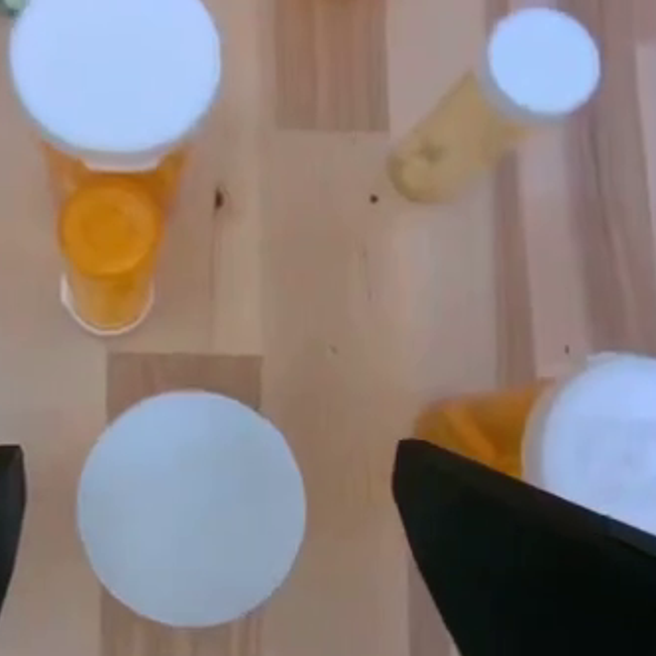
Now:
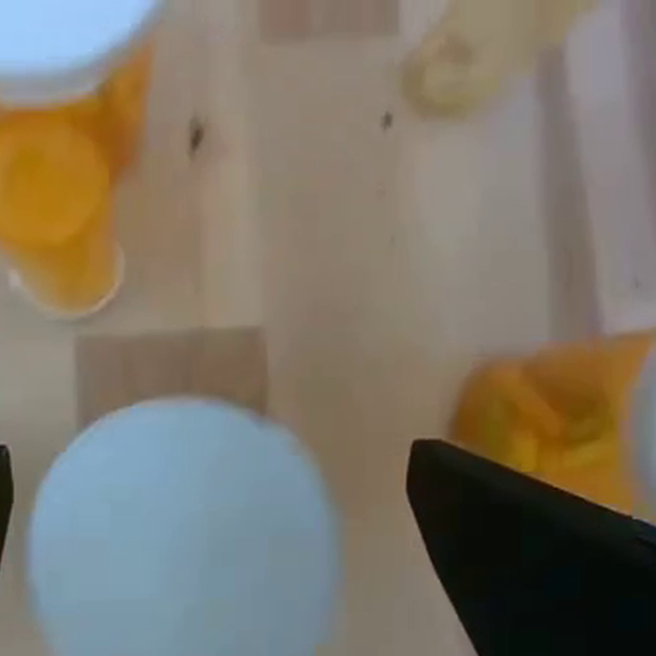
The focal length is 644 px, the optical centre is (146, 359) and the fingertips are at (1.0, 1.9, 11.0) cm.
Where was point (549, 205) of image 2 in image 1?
[498, 279]
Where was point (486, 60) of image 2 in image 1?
[451, 161]
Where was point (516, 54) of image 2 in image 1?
[472, 160]
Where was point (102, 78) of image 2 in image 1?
[163, 157]
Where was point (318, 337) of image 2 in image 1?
[306, 368]
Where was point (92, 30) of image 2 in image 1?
[160, 125]
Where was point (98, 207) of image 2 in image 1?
[149, 251]
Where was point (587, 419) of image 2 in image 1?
[508, 447]
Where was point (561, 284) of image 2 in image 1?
[504, 342]
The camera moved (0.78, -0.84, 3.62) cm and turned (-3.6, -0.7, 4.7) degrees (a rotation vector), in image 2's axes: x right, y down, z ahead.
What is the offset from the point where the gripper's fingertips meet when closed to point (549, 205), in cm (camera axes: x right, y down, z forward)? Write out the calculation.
Same point in image 1: (498, 279)
Lens distortion: small
Corrected for the turn = (498, 279) rotated by (3.6, 0.7, -4.7) degrees = (503, 207)
Parallax in x = 503 - 549 = -46 px
Pixels from centre = 503 - 146 = 357 px
Depth = (focal length * move right - pixels from centre * move ahead) / parallax = (644 * 0.78 - 357 * 3.62) / (-46) = (502.32 - 1292.34) / (-46) = -790.02 / (-46) = 17.2 cm
Right of the camera = (x - centre x) * depth / focal length = (549 - 146) * 17.2 / 644 = 10.8 cm
Down from the camera = (y - centre y) * depth / focal length = (205 - 359) * 17.2 / 644 = -4.1 cm
From the fingertips = (right, down, depth) - fingertips = (10.8, -4.1, 17.2) - (1.0, 1.9, 11.0) = (9.8, -6.0, 6.2) cm
Between the fingers? no
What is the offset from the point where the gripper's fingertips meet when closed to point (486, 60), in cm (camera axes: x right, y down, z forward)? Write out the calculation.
Same point in image 1: (451, 161)
Lens distortion: small
Corrected for the turn = (451, 161) rotated by (3.6, 0.7, -4.7) degrees = (448, 89)
Parallax in x = 448 - 486 = -38 px
Pixels from centre = 448 - 146 = 302 px
Depth = (focal length * move right - pixels from centre * move ahead) / parallax = (644 * 0.78 - 302 * 3.62) / (-38) = (502.32 - 1093.24) / (-38) = -590.92 / (-38) = 15.6 cm
Right of the camera ~ 8.4 cm
Down from the camera ~ -7.3 cm
From the fingertips = (right, down, depth) - fingertips = (8.4, -7.3, 15.6) - (1.0, 1.9, 11.0) = (7.4, -9.2, 4.6) cm
Between the fingers? no
